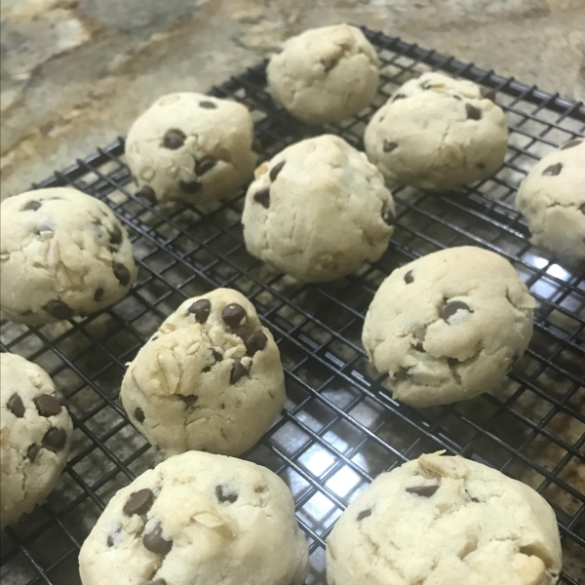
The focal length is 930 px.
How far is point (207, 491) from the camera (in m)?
0.254
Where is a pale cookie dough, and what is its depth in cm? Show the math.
Position in the image: (198, 527)
Edge pixels: (85, 541), (295, 520)
Apparent span = sqrt((295 - 85)^2 + (541 - 520)^2) = 211 px
True span ≈ 5.7 cm
Depth = focal length * true span / apparent span = 930 * 5.7 / 211 = 25.1 cm
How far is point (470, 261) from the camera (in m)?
0.301
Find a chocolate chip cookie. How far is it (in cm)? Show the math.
Position in the image: (206, 378)
Edge pixels: (153, 445), (254, 310)
Apparent span = sqrt((254 - 153)^2 + (445 - 310)^2) = 169 px
True span ≈ 5.2 cm
Depth = focal length * true span / apparent span = 930 * 5.2 / 169 = 28.6 cm
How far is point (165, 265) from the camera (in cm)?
36.7
